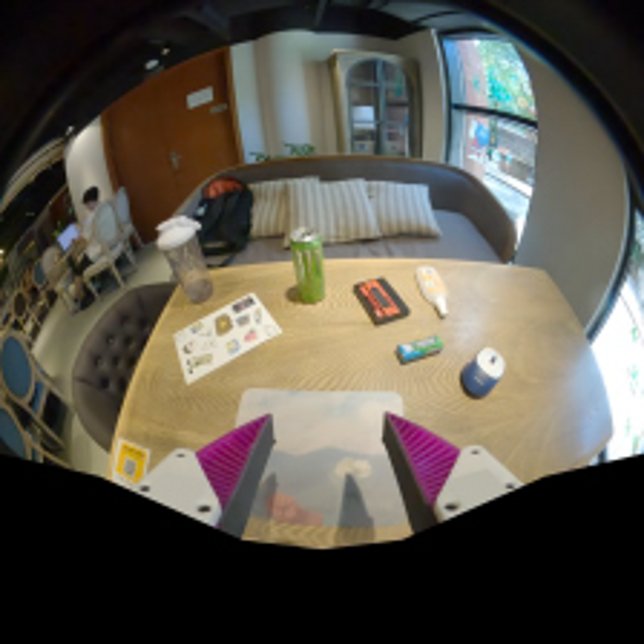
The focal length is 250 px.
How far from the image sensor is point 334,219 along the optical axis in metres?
1.148

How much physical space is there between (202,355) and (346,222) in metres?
0.938

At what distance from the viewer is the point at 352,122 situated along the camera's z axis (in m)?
1.832

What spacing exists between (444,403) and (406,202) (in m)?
1.111

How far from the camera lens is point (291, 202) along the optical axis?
46.52 inches

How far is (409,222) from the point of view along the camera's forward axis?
1098 millimetres

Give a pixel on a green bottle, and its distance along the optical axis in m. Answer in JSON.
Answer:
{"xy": [306, 265], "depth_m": 0.469}

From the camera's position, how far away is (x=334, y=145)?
2270 mm

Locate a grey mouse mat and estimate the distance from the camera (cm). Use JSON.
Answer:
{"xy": [323, 424], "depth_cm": 35.6}

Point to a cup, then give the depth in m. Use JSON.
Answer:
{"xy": [185, 254], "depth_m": 0.475}

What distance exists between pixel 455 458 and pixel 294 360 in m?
0.368

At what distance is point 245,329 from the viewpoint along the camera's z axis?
0.501 meters

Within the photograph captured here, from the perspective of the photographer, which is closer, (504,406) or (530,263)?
(504,406)

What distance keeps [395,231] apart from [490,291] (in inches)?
27.44

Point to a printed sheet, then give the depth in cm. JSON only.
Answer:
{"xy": [225, 337], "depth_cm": 48.9}

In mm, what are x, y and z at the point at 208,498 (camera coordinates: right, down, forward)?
(-41, 63, 65)

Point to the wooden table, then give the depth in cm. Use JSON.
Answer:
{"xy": [317, 340], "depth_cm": 46.8}

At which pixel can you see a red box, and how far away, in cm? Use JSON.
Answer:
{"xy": [380, 297], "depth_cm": 51.3}

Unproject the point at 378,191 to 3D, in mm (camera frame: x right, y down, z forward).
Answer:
(303, -710, 1221)

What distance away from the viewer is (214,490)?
72mm

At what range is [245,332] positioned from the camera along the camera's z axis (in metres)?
0.495

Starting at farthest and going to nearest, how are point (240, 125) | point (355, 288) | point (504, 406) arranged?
point (240, 125)
point (355, 288)
point (504, 406)

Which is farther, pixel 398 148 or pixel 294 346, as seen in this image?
pixel 398 148
